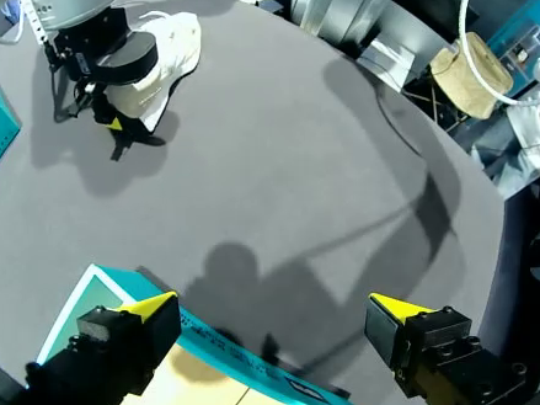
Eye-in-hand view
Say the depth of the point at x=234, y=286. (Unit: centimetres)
34.1 centimetres

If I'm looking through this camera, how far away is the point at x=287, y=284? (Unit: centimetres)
35.5 centimetres

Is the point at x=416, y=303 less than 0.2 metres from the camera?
no

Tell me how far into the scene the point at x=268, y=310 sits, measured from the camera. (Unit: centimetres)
33.9 centimetres

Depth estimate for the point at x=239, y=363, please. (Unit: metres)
0.218 metres

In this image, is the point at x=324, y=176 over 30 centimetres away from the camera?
yes

